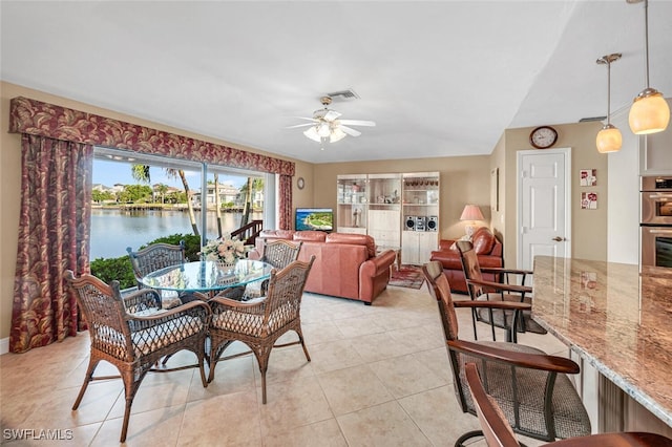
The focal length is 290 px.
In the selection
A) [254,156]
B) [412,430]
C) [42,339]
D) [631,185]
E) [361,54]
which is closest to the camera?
[412,430]

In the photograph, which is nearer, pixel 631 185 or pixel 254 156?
pixel 631 185

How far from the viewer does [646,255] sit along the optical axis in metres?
3.16

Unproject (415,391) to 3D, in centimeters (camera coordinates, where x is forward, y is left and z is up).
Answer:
(206, -57, -122)

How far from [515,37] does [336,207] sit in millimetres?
5432

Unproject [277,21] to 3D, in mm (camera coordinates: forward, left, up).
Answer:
(1850, 378, 1311)

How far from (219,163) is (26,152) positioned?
226 cm

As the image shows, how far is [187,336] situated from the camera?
2004 millimetres

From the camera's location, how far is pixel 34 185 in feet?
8.67

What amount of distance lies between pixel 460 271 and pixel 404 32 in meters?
3.33

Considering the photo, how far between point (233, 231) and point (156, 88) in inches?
121

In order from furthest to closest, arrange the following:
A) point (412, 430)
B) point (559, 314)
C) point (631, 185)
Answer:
point (631, 185)
point (412, 430)
point (559, 314)

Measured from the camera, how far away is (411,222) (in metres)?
6.40

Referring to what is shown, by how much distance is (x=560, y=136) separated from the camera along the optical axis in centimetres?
388

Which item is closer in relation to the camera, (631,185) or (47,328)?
(47,328)

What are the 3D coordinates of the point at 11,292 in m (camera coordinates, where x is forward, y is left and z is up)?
(2.58, 2.94, -0.62)

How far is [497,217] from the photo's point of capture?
4.87 meters

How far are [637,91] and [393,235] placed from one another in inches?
171

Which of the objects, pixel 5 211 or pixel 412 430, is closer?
pixel 412 430

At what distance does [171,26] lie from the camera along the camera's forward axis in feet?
6.30

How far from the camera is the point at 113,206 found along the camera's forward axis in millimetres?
3611

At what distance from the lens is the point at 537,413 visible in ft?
3.42

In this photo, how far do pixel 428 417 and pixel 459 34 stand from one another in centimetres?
254
